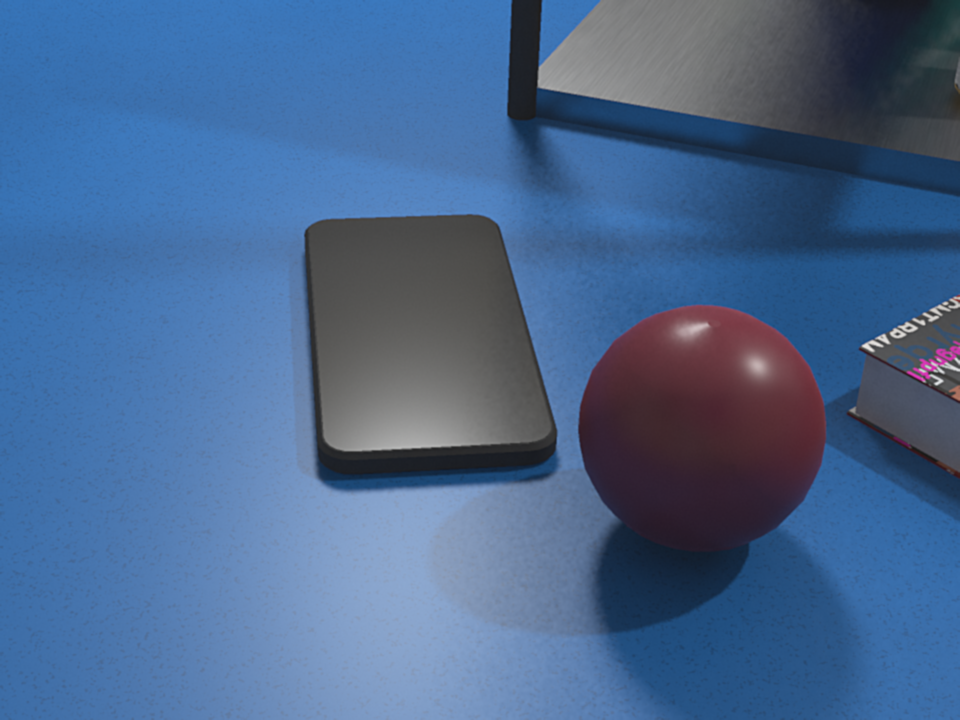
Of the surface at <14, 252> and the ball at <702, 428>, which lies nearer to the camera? the ball at <702, 428>
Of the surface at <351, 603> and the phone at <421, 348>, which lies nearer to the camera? the surface at <351, 603>
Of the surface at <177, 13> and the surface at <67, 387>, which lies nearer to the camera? the surface at <67, 387>
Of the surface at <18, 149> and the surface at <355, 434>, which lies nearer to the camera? the surface at <355, 434>
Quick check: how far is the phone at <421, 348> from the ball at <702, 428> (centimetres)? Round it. about 13 cm
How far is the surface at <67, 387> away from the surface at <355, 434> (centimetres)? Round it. about 10 cm
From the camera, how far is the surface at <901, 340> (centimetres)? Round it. about 48 cm
